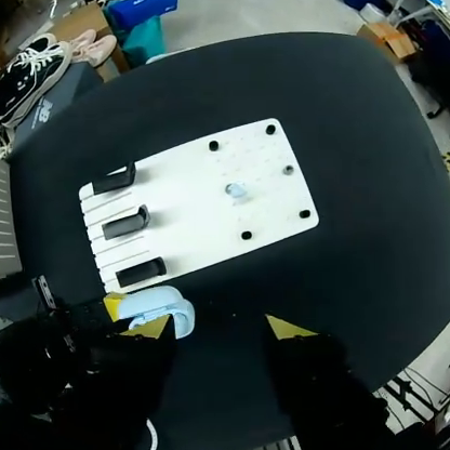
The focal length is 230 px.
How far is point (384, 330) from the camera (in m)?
0.285
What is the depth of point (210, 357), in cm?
28.2
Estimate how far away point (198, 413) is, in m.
0.278
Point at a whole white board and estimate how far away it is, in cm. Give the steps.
Location: (204, 209)
Edges: (174, 146), (215, 262)
Span in pixels = sqrt((215 - 174)^2 + (262 - 146)^2) = 123 px
Actual span: about 16.0 cm
Depth = focal length * actual span / span in pixels = 230 * 16.0 / 123 = 29.9 cm
